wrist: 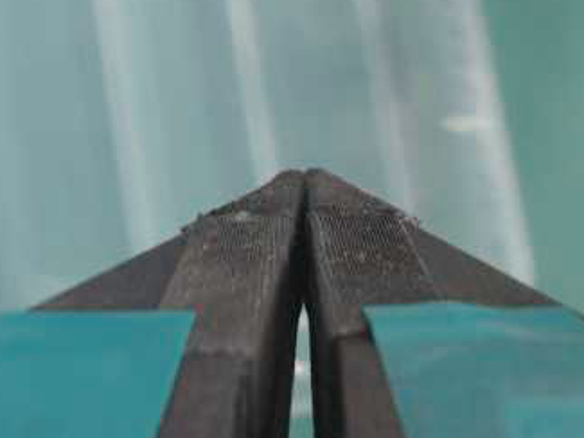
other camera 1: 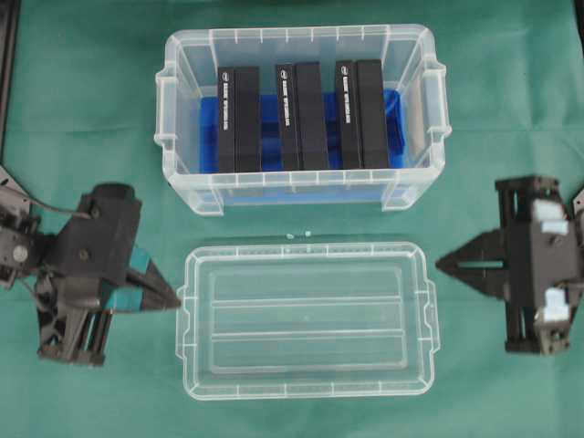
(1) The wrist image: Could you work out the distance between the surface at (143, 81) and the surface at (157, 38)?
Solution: They're about 0.016 m apart.
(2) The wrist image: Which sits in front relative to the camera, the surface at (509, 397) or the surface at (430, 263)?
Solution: I'd say the surface at (509, 397).
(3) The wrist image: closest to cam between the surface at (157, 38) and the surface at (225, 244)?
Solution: Looks like the surface at (225, 244).
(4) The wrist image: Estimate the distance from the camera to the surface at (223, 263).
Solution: I'd estimate 0.108 m.
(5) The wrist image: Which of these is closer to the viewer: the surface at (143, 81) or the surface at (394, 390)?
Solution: Pretty sure it's the surface at (394, 390).
